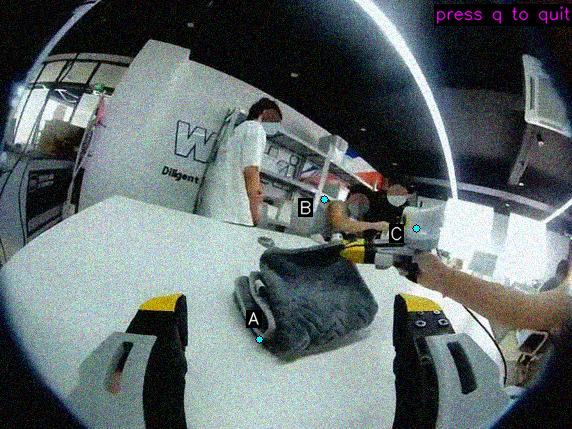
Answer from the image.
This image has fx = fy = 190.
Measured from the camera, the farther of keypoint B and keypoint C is keypoint B.
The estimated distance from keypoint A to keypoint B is 3.418 m.
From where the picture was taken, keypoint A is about 0.191 m away.
